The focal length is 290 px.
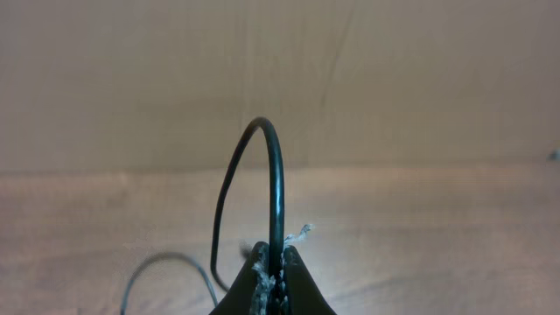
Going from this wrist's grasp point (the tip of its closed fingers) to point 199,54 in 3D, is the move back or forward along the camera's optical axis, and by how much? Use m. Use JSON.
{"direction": "forward", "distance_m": 0.312}

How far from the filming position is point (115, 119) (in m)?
0.48

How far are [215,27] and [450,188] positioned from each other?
60.8 cm

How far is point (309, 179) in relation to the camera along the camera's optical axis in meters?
0.62

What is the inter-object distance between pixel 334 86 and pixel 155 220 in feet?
1.33

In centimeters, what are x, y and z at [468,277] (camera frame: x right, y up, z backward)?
(35.4, -22.5, -53.0)

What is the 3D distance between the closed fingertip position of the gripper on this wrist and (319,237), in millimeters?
471

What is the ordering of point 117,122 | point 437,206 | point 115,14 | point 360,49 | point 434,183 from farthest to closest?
point 434,183, point 437,206, point 117,122, point 360,49, point 115,14

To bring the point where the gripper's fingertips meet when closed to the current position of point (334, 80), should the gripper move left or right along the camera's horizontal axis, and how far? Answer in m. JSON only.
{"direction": "right", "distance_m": 0.091}

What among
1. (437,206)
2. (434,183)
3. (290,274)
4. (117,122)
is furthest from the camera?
(434,183)

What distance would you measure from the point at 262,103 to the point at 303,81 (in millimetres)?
80

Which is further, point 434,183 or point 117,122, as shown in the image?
point 434,183

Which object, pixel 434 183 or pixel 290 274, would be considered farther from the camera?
pixel 434 183

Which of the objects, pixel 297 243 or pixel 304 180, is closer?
pixel 297 243

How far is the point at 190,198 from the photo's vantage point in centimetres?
56.3

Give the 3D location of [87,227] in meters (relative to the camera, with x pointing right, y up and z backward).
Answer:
(-0.345, -0.125, -0.503)

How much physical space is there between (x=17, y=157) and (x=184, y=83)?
36.2 centimetres

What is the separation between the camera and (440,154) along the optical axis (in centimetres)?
68.9

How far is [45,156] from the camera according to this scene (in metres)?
0.52

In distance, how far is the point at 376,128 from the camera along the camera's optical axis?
0.58 metres

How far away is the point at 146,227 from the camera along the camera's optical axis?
1.695 ft

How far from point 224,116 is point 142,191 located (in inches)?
9.02

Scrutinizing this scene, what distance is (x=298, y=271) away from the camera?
0.235 ft

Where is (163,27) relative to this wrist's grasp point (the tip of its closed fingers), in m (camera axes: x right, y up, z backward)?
(-0.154, 0.205, -0.276)

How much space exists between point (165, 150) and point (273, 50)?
0.29m

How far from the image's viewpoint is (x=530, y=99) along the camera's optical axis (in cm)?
57.5

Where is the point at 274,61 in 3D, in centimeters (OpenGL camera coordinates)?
(-1.0, 14.7, -43.3)
